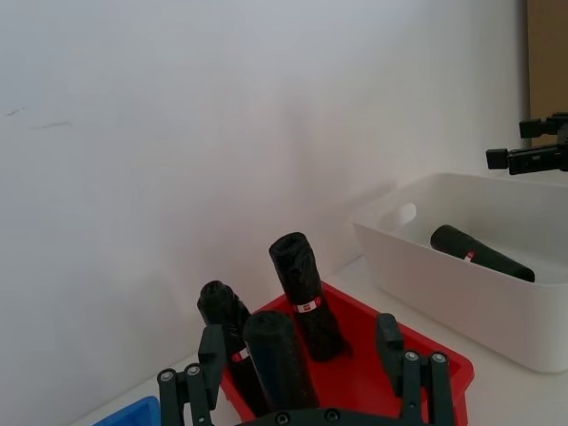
What distance separates pixel [48, 28] from the camera? (Unit: inches) Tell me briefly.
Depth: 15.5 inches.
For this image, determine the depth of the black block seen at [274, 359]. (Unit: inches) Tell me briefly.
Roughly 10.9 inches from the viewpoint.
I need the actual distance from pixel [402, 285] to pixel [135, 272], not the on-screen one. (Unit: inches) Tell me briefly.
Straight line: 13.6 inches.
does the camera sit more than 9 inches from pixel [135, 272]
yes
Along the optical axis, what's the offset from pixel [244, 43] to pixel [332, 129]? (Unit: inches) Tell me briefly.
Approximately 3.5 inches.
